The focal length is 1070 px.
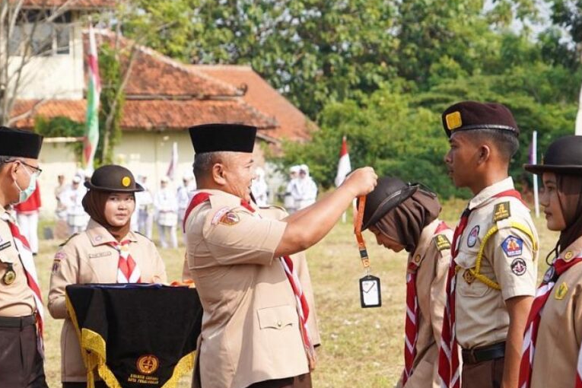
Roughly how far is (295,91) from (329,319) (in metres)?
36.4

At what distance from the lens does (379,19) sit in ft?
153

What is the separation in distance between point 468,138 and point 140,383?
2.41 m

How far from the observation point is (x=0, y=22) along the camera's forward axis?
3084 cm

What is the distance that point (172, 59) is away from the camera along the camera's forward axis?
42.1 meters

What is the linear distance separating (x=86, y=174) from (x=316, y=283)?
6.98 m

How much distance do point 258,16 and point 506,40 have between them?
11.2 metres

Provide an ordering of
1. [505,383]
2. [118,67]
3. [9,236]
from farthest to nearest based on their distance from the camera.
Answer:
[118,67], [9,236], [505,383]

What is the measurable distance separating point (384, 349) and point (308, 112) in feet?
124

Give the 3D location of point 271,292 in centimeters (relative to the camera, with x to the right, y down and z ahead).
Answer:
(-9, 44, 478)

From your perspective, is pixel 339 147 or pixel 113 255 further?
pixel 339 147

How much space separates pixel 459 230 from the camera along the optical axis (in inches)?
185

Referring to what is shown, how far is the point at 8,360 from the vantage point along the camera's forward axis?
17.9 feet

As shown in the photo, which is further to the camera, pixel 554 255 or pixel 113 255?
pixel 113 255

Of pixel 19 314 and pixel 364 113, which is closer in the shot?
pixel 19 314

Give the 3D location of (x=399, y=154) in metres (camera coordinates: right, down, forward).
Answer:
(3.72, -1.38, 36.74)

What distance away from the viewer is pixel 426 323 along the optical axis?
5.12 metres

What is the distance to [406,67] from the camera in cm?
4687

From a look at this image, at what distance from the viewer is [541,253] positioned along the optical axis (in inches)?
707

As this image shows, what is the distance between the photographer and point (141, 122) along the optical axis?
3686cm

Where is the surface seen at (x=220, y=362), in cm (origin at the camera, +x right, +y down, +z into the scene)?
(-31, 74, 471)

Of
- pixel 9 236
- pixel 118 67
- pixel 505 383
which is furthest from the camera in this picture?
pixel 118 67

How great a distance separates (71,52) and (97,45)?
0.93m
